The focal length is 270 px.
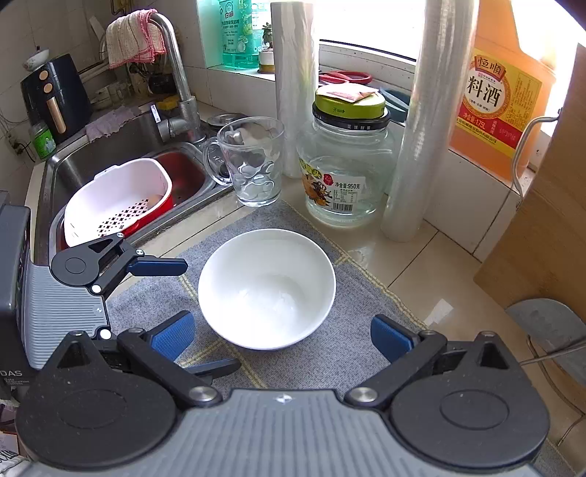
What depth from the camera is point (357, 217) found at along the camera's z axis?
30.7cm

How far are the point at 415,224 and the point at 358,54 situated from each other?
1.029 ft

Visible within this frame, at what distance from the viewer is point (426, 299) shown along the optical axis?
251 mm

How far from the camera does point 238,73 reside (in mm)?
462

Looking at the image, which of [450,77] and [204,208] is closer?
[450,77]

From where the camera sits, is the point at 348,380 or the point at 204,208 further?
the point at 204,208

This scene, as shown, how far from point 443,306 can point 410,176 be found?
137 millimetres

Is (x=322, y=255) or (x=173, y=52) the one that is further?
(x=173, y=52)

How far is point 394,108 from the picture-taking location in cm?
26.9

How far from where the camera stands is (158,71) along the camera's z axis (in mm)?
637

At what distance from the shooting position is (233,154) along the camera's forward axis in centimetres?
27.9

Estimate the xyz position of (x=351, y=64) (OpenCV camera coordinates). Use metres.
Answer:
(0.119, -0.324, 0.381)

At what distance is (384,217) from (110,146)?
2.593ft

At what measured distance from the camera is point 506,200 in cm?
21.2

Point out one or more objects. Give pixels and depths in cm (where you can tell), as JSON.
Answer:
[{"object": "red basin", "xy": [160, 209], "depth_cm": 35.7}, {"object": "bench", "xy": [432, 279], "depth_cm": 26.6}, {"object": "grey checked mat", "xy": [352, 352], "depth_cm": 22.0}, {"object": "sink", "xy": [73, 165], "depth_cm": 60.4}, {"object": "mug", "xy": [256, 165], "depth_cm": 29.4}, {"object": "wooden board", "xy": [549, 235]}]

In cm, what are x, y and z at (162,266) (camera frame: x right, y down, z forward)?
(-10.2, 1.3, 21.7)

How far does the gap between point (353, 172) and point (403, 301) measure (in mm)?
138

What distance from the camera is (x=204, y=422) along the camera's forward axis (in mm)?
45
